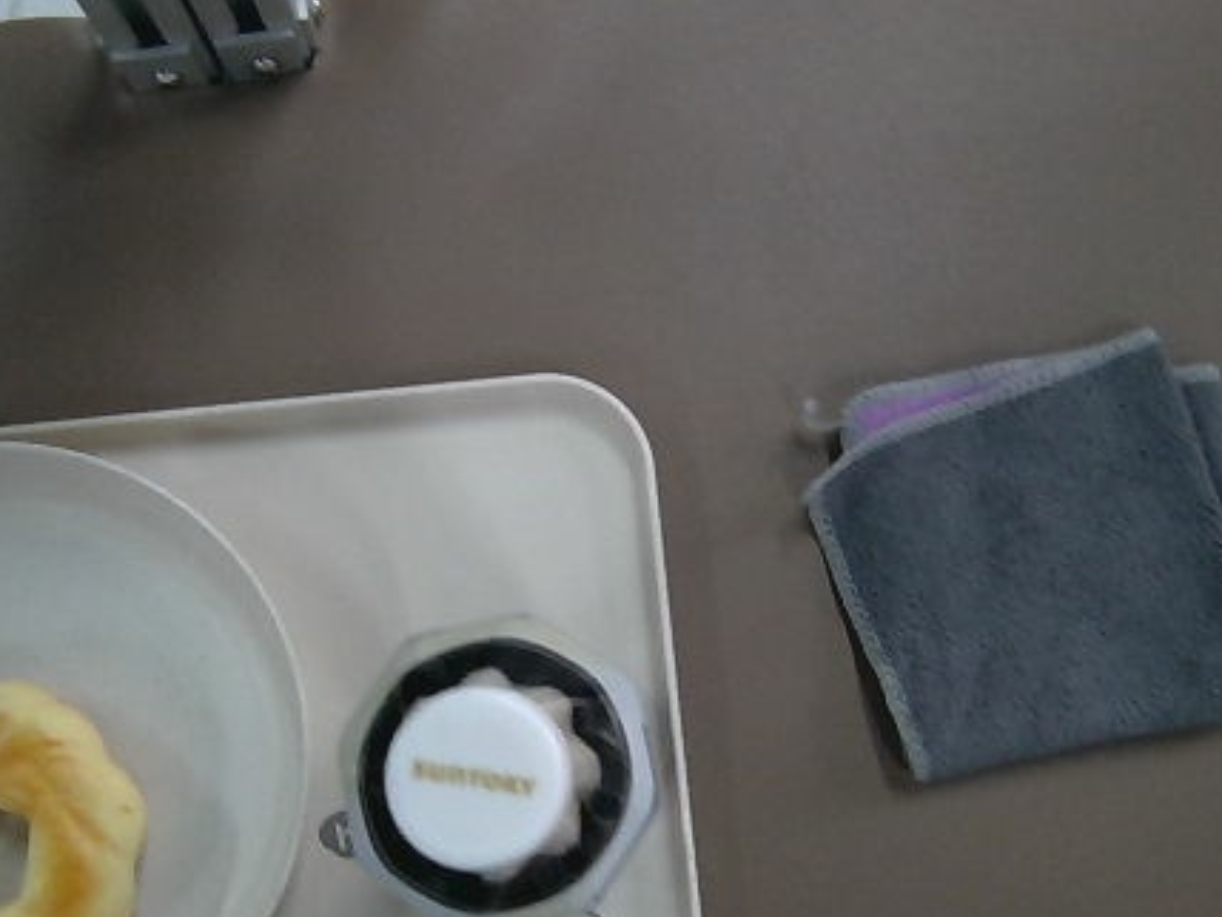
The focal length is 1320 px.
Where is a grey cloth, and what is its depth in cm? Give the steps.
Pixel: (1029, 516)
Edge pixels: (1000, 364), (1081, 748)
Apparent size = sqrt((1081 - 1000)^2 + (748 - 364)^2) = 392 px
Physical size ≈ 12.5 cm
Distance = focal length * physical size / apparent size = 1320 * 12.5 / 392 = 42.1 cm
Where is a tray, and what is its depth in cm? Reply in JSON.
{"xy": [403, 511], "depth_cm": 43.3}
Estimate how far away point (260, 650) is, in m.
0.420
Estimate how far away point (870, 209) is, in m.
0.443
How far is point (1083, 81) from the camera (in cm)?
44.6
